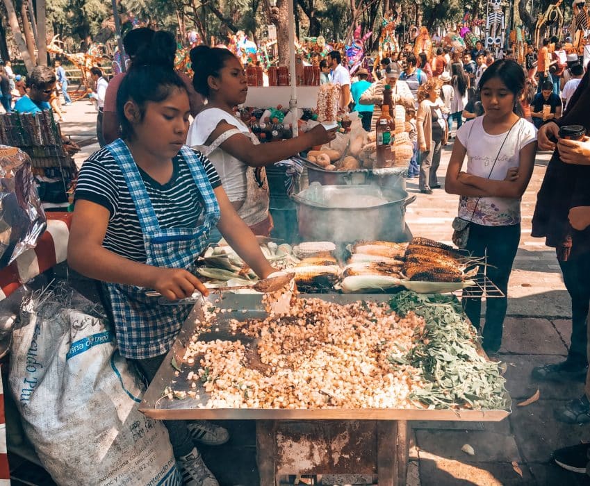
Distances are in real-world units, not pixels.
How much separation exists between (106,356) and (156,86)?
1291 millimetres

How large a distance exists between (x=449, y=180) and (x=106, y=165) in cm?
227

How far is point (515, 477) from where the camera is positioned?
2717 millimetres

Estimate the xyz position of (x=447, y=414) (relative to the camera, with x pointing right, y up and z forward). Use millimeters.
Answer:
(570, -641, 1804)

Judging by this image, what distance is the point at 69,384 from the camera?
7.34 ft

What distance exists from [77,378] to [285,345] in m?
0.98

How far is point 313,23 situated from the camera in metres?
27.7

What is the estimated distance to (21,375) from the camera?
2309 mm

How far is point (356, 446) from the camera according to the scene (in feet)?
6.72

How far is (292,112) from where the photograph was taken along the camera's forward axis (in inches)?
190

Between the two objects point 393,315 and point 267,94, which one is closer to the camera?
point 393,315

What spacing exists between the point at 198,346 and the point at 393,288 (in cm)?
118

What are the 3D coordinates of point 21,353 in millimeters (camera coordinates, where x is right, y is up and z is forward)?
(-1316, -530, 2328)

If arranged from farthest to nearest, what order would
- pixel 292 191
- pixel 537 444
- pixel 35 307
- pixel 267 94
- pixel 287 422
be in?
pixel 267 94 → pixel 292 191 → pixel 537 444 → pixel 35 307 → pixel 287 422

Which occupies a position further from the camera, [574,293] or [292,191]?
[292,191]

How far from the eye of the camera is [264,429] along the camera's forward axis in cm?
201

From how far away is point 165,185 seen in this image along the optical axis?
85.7 inches

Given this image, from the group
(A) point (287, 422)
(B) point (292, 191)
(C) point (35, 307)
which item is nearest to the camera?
(A) point (287, 422)

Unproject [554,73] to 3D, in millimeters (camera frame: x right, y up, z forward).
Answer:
(7173, 4682, 13398)

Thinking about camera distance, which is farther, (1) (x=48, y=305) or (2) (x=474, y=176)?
(2) (x=474, y=176)

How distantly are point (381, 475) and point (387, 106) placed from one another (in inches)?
159

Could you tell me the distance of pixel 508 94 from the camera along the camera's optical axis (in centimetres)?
302

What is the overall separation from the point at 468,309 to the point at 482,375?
5.72 feet
